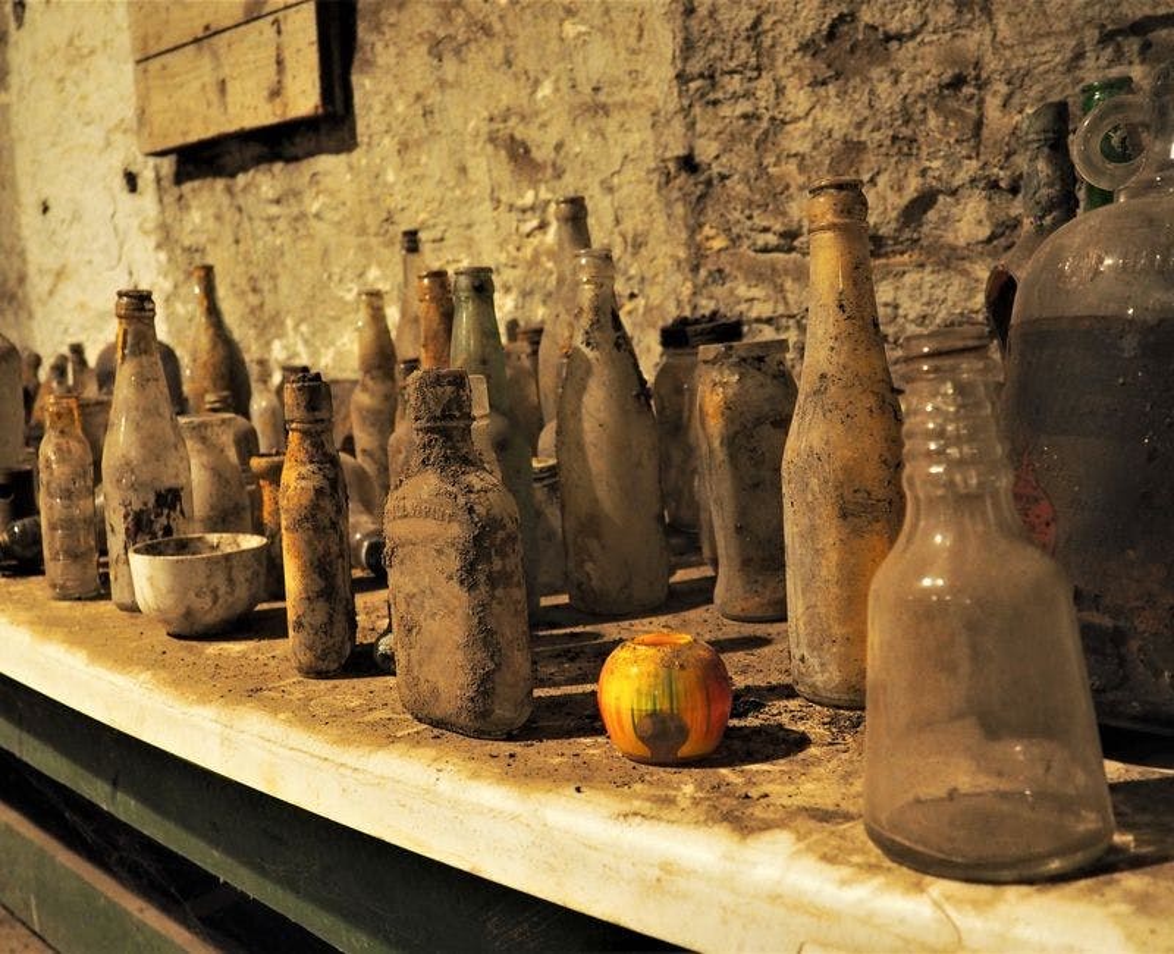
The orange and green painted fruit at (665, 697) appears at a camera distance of 83.2 centimetres.
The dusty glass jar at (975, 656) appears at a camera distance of 72.4 centimetres.
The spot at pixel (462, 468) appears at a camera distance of 89.2 centimetres.
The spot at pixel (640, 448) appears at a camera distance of 111.3 centimetres.
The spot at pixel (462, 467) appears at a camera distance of 89.3 centimetres.
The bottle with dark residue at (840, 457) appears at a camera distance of 88.3 centimetres.
